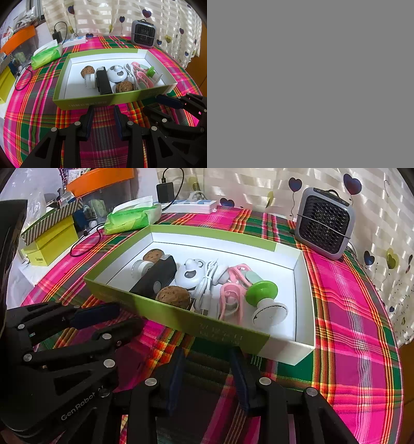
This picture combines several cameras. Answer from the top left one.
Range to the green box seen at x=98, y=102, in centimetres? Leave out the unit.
11.8
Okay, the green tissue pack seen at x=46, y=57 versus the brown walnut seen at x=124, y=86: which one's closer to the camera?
brown walnut
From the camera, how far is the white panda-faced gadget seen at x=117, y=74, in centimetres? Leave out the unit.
15.2
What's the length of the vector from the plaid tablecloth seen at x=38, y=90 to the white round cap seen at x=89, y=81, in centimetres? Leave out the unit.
14.8
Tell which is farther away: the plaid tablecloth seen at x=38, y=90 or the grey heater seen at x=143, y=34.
grey heater
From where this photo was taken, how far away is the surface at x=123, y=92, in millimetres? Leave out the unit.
108
